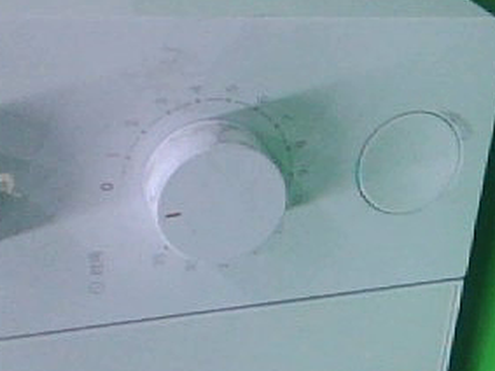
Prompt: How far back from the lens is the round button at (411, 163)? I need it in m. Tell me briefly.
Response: From where the picture was taken, the round button at (411, 163) is about 0.267 metres away.

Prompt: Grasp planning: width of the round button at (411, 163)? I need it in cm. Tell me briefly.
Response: In reality, the round button at (411, 163) is 3.5 centimetres wide.

